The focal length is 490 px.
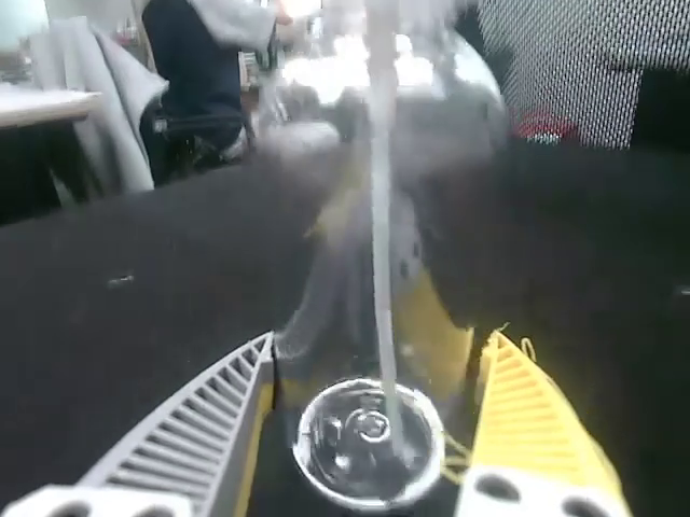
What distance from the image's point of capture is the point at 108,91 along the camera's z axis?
54.37 inches

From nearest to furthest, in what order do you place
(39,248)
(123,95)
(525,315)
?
(525,315)
(39,248)
(123,95)

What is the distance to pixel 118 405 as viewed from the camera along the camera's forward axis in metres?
0.16

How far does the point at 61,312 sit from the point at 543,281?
0.702 feet

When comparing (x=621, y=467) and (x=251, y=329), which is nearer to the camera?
(x=621, y=467)

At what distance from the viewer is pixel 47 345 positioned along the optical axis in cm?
19.8

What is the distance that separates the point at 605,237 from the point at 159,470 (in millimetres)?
241

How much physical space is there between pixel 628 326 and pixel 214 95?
157.9 cm

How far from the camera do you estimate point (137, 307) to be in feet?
0.72

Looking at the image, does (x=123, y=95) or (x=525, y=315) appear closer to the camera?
(x=525, y=315)

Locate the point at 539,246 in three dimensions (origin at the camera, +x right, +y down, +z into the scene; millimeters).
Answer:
(104, -3, 247)

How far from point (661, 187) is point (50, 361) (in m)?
0.35

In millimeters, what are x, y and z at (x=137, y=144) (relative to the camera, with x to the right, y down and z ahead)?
(-582, -321, 1470)

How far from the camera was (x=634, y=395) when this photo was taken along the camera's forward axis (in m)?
0.15

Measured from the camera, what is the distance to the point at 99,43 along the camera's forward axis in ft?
4.44

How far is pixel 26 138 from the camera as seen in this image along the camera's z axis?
1187 millimetres

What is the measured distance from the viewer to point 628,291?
20.2cm
